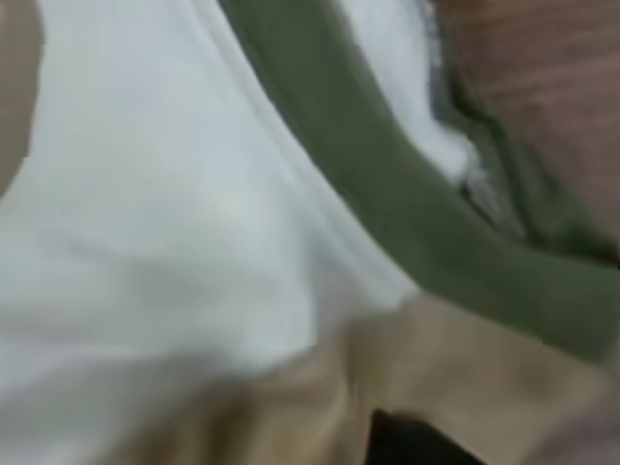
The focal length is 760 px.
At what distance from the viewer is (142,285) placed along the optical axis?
0.132 metres

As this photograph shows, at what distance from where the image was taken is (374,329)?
0.136 metres

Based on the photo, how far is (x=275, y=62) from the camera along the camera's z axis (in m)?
0.126

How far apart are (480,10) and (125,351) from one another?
84 mm

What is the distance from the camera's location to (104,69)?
0.125m

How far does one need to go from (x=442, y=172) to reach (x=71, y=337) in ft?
0.231

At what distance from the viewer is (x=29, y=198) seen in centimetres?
12.9

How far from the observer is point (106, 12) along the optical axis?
0.123 metres

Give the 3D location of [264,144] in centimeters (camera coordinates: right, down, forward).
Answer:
(-0.8, -1.5, 12.9)

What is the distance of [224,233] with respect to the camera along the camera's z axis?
5.13 inches

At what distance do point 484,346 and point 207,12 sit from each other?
0.239ft

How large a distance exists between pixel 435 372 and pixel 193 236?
0.047m

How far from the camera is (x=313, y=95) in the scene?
127 millimetres

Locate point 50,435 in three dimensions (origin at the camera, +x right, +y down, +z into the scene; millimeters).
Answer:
(-49, 38, 140)

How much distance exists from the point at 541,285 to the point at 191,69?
68mm

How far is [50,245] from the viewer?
0.426 feet

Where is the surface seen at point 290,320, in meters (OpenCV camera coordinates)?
(-0.004, 0.015, 0.135)
